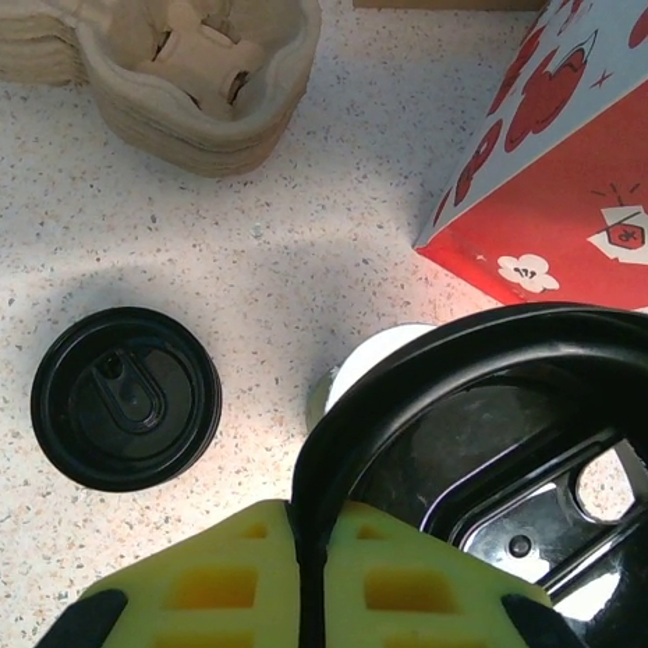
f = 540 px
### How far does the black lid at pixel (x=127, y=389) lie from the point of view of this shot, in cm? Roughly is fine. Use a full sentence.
From the viewpoint of this photo, the black lid at pixel (x=127, y=389) is 28 cm away.

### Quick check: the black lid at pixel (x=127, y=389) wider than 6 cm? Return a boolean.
True

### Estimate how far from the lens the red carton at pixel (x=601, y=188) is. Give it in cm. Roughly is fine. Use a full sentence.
The distance between the lens and the red carton at pixel (x=601, y=188) is 22 cm.

